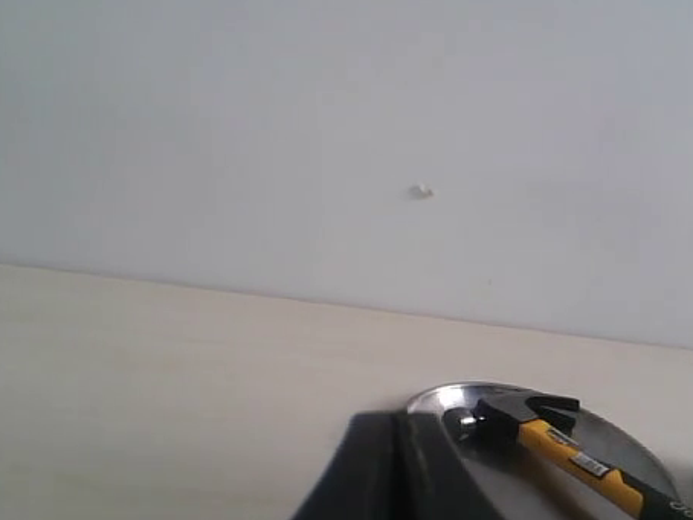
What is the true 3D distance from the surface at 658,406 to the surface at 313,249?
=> ~33.6 centimeters
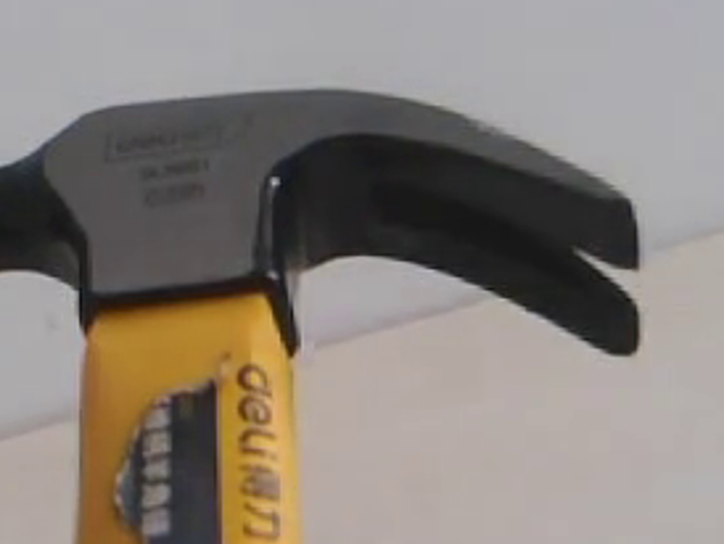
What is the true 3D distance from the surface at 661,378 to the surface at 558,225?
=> ~37.0 centimeters
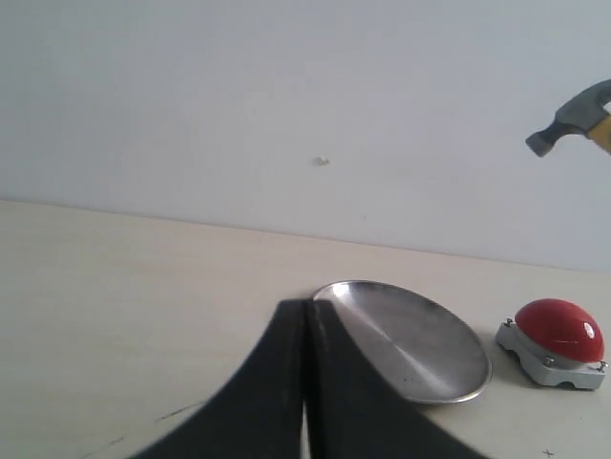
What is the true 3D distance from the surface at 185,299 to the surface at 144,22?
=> ~33.9 centimeters
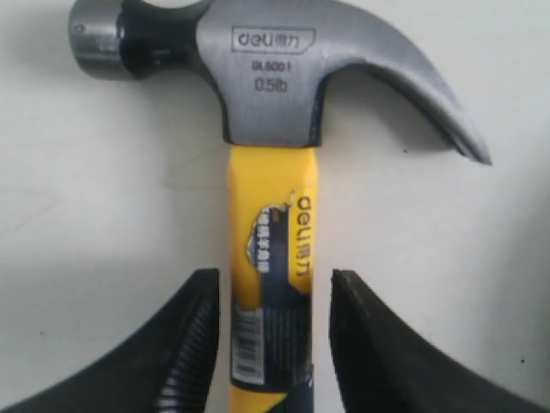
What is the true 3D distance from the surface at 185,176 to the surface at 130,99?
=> ~2.8 centimeters
